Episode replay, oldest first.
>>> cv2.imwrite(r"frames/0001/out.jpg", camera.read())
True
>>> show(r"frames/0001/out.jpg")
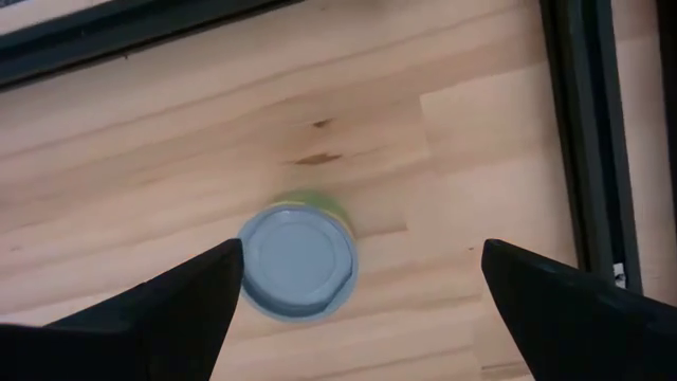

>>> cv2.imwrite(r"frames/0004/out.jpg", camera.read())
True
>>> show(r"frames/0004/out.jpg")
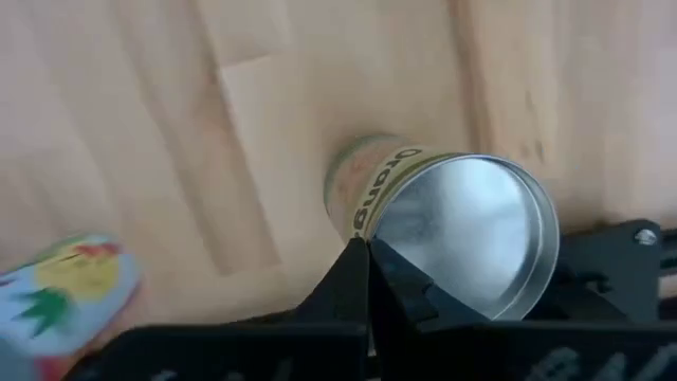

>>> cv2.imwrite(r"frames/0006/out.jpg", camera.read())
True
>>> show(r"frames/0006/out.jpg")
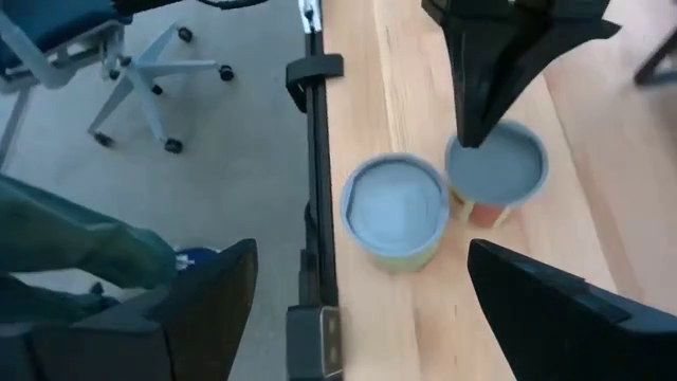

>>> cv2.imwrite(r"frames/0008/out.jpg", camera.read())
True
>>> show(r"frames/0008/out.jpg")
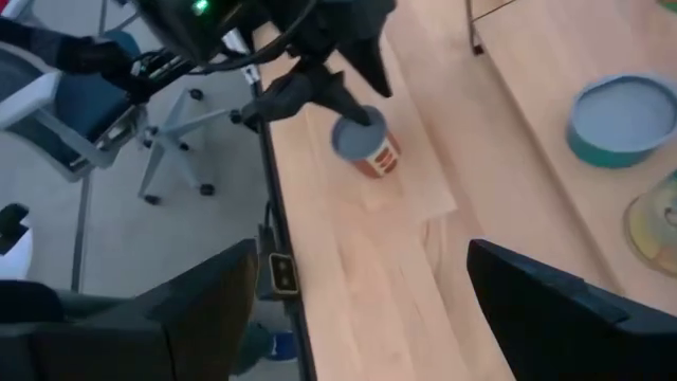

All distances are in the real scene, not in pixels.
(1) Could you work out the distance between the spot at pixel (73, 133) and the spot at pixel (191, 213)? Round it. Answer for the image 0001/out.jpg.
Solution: around 3 inches
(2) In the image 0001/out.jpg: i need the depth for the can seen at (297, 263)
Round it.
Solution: around 7 inches
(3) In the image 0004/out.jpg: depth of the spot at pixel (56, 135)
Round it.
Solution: around 8 inches
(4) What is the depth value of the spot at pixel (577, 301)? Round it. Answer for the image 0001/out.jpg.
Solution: around 3 inches
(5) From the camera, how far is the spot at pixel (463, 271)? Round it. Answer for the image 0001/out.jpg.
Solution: around 8 inches
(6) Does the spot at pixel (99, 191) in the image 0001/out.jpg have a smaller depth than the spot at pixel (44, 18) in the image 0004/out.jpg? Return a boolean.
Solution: false
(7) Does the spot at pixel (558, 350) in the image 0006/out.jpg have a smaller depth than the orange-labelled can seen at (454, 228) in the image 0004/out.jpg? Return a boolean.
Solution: true
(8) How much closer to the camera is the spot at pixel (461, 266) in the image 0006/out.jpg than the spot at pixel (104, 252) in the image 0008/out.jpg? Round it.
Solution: 63 inches
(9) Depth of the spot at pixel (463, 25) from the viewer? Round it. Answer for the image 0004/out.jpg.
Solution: around 7 inches
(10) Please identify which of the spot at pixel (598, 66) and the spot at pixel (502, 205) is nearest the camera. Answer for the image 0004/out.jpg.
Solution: the spot at pixel (502, 205)
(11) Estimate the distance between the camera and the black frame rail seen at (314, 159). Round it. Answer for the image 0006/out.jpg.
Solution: around 13 inches
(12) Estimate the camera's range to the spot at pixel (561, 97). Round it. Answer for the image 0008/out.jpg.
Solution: around 12 inches
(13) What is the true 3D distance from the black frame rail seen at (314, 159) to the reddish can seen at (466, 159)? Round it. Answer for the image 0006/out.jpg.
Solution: around 5 inches
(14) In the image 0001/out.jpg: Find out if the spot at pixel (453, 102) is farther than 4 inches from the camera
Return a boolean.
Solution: true
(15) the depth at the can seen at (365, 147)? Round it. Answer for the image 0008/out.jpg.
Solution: around 14 inches
